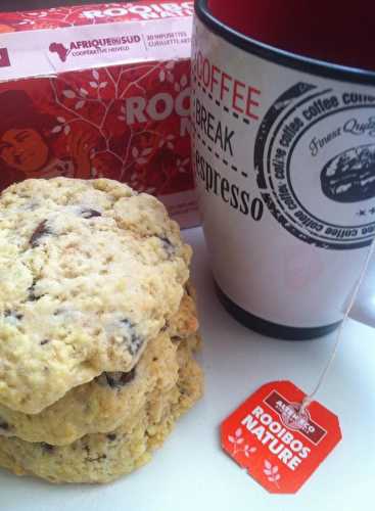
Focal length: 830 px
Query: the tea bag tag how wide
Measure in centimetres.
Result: 2.9 centimeters
